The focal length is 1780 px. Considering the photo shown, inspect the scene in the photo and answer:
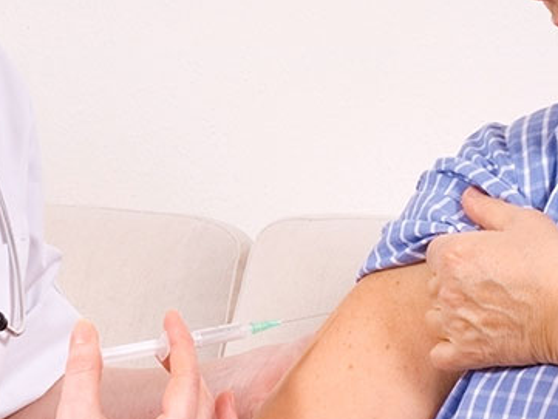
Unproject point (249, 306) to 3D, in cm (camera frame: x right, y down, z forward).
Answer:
(-4, 12, 219)

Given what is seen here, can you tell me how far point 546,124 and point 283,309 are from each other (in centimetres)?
53

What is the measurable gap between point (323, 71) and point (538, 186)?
0.78 meters

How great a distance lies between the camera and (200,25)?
2.50 m

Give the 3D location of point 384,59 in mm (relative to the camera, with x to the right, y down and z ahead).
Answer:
(140, -200, 2358)

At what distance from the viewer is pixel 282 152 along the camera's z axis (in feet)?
8.08

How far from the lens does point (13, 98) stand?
191 cm

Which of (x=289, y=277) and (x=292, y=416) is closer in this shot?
(x=292, y=416)

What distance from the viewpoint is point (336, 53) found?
239 cm

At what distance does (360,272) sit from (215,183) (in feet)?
2.64

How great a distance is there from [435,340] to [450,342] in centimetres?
6

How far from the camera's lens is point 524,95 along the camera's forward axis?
7.43 feet

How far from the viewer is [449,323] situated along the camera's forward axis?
1.57m

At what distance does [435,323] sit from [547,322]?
16cm

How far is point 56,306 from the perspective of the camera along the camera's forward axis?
6.32 feet

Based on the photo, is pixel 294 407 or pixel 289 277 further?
pixel 289 277

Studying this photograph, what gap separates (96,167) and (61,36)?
201mm

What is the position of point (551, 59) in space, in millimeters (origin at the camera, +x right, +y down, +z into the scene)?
(346, -191, 2247)

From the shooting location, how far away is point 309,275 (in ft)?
6.97

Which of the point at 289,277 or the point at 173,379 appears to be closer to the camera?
the point at 173,379

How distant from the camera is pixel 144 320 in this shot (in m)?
2.27
